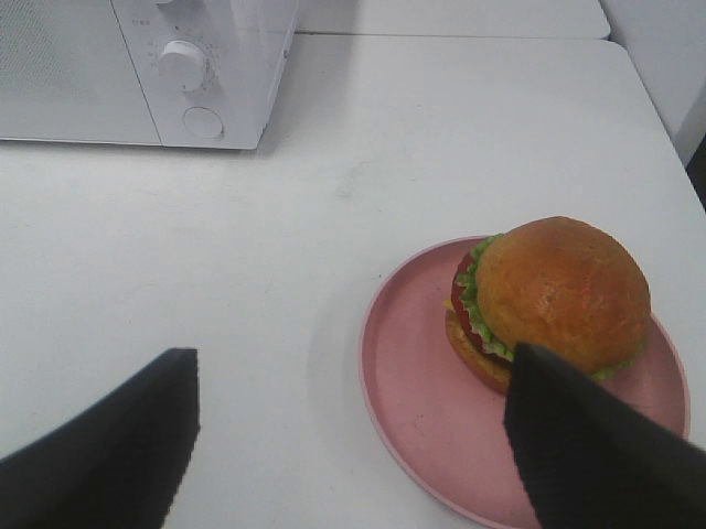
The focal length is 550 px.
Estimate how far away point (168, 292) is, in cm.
43.8
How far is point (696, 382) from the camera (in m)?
0.383
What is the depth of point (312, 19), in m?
0.710
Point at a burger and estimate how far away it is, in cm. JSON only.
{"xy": [552, 292], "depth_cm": 31.0}
